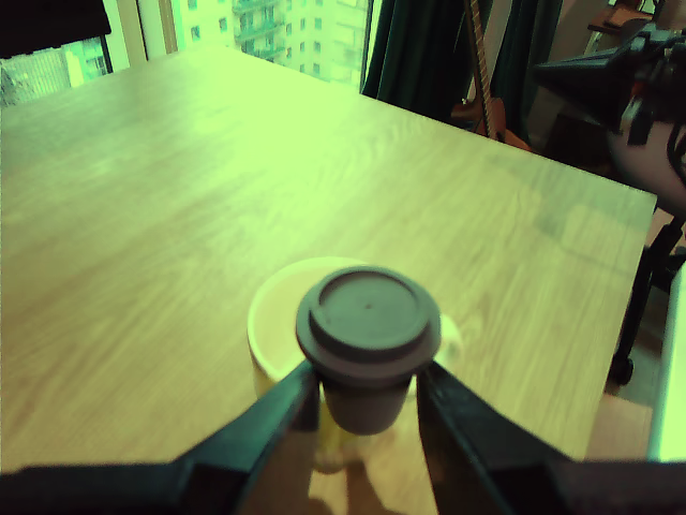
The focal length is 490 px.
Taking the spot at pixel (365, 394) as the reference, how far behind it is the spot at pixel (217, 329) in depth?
approximately 21.4 centimeters
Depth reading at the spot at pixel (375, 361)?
approximately 9.4 centimeters
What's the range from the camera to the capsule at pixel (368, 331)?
approximately 9.7 centimeters
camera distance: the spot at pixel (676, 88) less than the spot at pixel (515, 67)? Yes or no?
yes
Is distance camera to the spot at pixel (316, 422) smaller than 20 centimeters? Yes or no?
yes
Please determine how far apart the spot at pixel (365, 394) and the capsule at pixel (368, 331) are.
approximately 1.7 centimeters
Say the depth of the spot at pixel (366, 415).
approximately 11.8 centimeters
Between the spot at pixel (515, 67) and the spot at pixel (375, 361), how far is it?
approximately 171.3 centimeters
